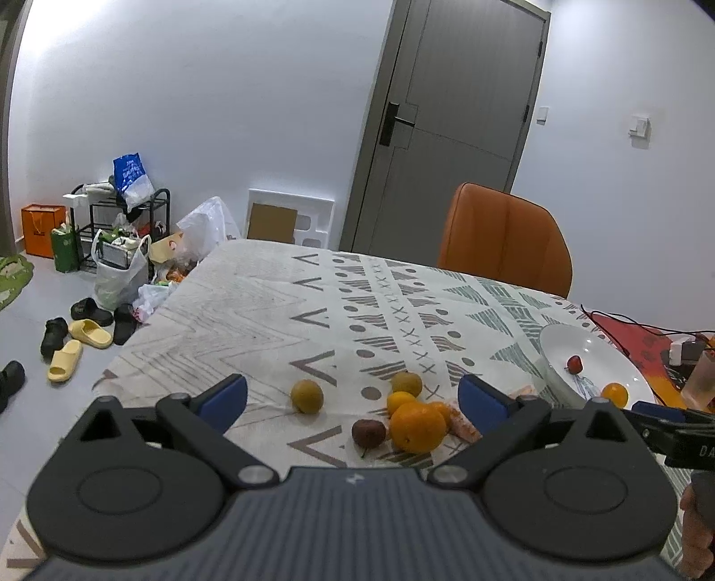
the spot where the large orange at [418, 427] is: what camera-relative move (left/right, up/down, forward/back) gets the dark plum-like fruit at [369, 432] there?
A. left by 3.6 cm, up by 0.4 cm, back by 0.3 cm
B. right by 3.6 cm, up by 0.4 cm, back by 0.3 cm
B. right by 3.6 cm, up by 0.4 cm, back by 0.3 cm
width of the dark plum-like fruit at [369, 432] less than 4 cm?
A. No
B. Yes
B. Yes
